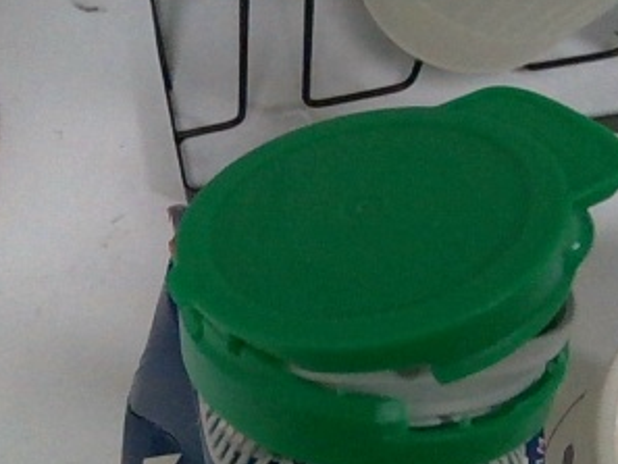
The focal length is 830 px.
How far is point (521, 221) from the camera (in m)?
0.064
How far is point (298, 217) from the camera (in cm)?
6.9
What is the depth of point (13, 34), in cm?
34.3
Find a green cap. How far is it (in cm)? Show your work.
Location: (388, 238)
Opposite edges: (193, 200), (547, 322)
Span in pixels = √((547 − 193)² + (322 − 200)²) = 374 px
Physical span ≈ 3.1 cm
Depth = focal length × physical span ÷ span in pixels = 830 × 3.1 ÷ 374 = 6.9 cm
